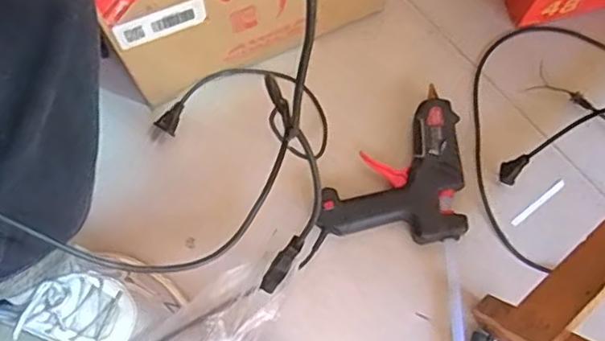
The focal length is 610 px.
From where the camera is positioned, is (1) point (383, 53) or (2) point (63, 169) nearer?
(2) point (63, 169)

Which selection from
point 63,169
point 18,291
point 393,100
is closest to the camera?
point 63,169

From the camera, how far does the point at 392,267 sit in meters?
0.65

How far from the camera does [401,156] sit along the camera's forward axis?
0.69 m

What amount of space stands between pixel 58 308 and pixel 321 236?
27.0cm

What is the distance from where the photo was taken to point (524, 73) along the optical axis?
2.379 ft

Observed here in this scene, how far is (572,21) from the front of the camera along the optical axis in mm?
747

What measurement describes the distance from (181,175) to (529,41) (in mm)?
446

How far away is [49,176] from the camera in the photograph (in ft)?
1.45

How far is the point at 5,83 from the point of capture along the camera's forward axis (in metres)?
0.37

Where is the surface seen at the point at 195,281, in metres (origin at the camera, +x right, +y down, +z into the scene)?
(-0.112, 0.117, 0.642)

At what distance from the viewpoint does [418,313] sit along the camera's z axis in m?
0.64

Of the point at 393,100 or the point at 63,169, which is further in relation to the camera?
the point at 393,100

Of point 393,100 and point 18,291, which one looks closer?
point 18,291

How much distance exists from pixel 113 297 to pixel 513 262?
41.8 centimetres

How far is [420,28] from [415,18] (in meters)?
0.01

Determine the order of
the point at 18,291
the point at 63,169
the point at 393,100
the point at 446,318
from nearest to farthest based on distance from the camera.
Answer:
the point at 63,169 < the point at 18,291 < the point at 446,318 < the point at 393,100

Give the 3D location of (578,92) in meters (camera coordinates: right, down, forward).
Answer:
(0.321, -0.090, 0.709)

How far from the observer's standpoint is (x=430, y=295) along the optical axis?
2.106 feet

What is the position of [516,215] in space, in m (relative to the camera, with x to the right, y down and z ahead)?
(0.237, 0.050, 0.678)

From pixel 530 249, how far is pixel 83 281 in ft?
1.51

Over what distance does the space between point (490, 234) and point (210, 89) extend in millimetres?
360

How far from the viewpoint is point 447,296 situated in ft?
2.09
